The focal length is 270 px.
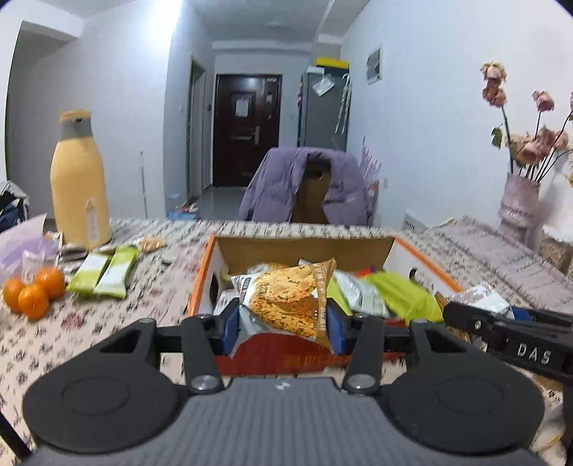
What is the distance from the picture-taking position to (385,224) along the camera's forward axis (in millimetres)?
1902

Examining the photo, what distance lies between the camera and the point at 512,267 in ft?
1.63

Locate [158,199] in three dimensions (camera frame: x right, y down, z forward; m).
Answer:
(-1.336, -0.420, 2.623)

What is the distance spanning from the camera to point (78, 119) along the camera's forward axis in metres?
0.39

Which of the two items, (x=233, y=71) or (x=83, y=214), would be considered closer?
(x=83, y=214)

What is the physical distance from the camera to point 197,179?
151.58 inches

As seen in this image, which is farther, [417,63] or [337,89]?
[337,89]

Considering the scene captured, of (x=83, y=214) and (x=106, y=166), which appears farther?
(x=106, y=166)

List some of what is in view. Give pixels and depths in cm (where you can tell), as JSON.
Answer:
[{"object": "open orange-rimmed cardboard box", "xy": [304, 251], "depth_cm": 45.4}, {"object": "purple bag", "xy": [22, 244]}, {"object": "purple jacket", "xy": [272, 186], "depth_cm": 121.4}, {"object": "yellow flask", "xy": [79, 186], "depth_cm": 43.2}, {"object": "cookie snack packet", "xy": [287, 298], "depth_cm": 14.3}]

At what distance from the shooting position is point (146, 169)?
2490 millimetres

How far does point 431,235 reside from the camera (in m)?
0.72

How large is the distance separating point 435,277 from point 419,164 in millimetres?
1327

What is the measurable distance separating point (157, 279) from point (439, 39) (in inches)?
66.47

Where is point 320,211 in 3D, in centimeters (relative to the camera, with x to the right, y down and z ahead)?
(17.2, -12.8, 125.8)

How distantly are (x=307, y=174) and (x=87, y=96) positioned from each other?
2795 mm

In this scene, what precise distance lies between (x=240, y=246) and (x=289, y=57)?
4763mm

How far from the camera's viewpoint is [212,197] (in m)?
4.07

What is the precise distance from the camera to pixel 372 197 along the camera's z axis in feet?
6.88
